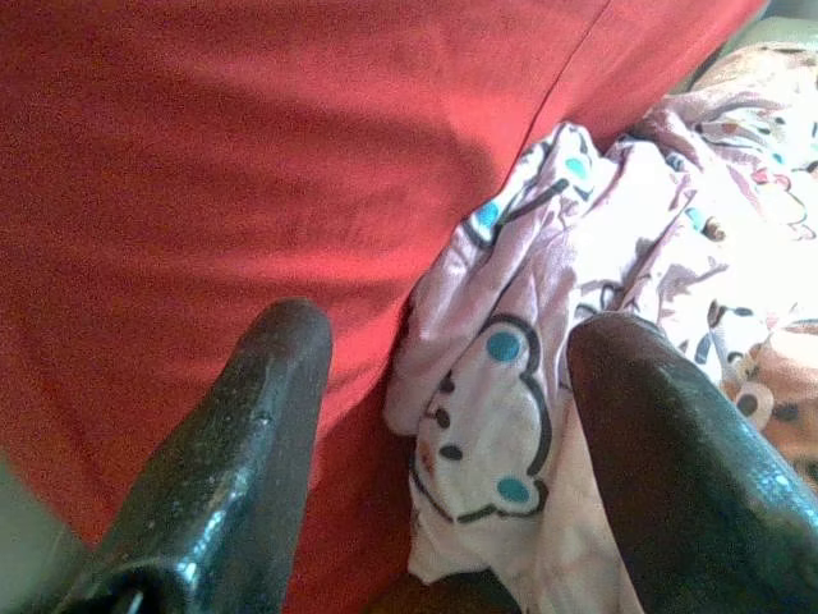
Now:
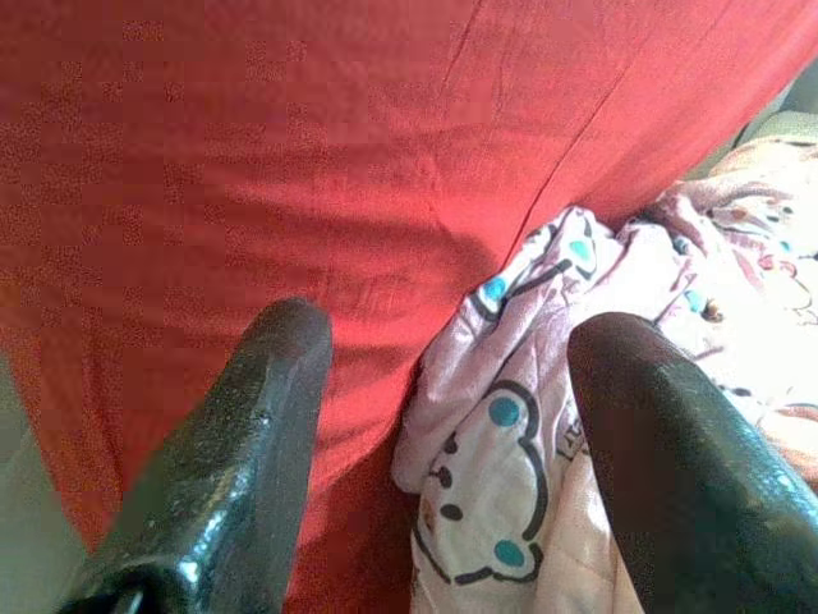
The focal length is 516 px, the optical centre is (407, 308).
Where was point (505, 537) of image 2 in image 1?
[508, 474]
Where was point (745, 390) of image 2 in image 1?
[747, 310]
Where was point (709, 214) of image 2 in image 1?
[698, 129]
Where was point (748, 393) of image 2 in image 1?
[749, 312]
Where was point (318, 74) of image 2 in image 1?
out of view
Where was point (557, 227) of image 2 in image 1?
[550, 144]
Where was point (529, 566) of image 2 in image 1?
[534, 501]
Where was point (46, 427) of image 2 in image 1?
out of view
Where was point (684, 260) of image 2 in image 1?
[681, 176]
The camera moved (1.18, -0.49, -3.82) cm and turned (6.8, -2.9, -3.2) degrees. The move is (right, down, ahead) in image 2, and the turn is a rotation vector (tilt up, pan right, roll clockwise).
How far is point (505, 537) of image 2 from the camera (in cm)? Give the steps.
Same point in image 1: (508, 474)
Lens distortion: small
With the camera's turn undone = (508, 474) rotated by (-6.8, 2.9, 3.2) degrees = (529, 554)
Parallax in x = 529 - 505 = 24 px
Pixels from centre = 529 - 407 = 122 px
Depth = (focal length * move right - pixels from centre * move ahead) / parallax = (516 * 1.18 - 122 * (-3.82)) / 24 = (608.88 - (-466.04)) / 24 = 1074.92 / 24 = 44.8 cm
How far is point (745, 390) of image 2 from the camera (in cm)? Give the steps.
Same point in image 1: (747, 310)
Lens distortion: small
With the camera's turn undone = (747, 310) rotated by (-6.8, 2.9, 3.2) degrees = (787, 393)
Parallax in x = 787 - 745 = 42 px
Pixels from centre = 787 - 407 = 380 px
Depth = (focal length * move right - pixels from centre * move ahead) / parallax = (516 * 1.18 - 380 * (-3.82)) / 42 = (608.88 - (-1451.6)) / 42 = 2060.48 / 42 = 49.1 cm
